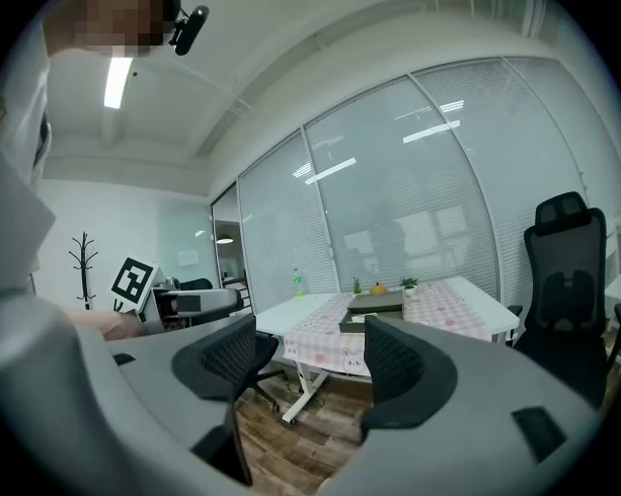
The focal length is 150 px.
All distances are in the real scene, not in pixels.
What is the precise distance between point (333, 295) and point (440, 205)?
92.2 cm

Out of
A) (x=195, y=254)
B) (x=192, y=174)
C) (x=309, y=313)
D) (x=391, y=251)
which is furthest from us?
(x=192, y=174)

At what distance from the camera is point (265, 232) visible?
1.55 meters

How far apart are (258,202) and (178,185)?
1.84m

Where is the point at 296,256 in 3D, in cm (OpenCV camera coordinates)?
(-12.5, 7.6, 133.9)

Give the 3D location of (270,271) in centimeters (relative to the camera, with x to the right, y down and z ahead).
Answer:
(-39.9, 24.3, 151.2)

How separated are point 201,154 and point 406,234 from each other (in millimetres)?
3692

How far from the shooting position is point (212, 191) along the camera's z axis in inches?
90.42

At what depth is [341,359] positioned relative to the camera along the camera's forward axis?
17.78 inches

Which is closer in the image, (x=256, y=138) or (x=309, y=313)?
(x=309, y=313)

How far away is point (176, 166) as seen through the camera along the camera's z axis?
2.03 m

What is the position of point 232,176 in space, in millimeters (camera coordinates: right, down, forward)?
(-1127, -1023, 1933)

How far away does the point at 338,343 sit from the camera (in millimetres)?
478

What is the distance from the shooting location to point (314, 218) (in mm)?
1233

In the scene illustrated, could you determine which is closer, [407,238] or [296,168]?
[407,238]

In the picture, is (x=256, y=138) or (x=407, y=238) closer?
(x=407, y=238)

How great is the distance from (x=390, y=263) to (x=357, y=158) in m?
0.80

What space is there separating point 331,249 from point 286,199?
659mm

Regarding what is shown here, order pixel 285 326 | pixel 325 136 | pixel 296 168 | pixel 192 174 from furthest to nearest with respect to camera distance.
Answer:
pixel 192 174, pixel 296 168, pixel 325 136, pixel 285 326

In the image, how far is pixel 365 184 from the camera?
3.298ft

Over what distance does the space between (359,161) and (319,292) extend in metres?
1.06

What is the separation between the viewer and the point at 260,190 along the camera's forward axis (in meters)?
1.60

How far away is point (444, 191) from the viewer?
73.0 centimetres
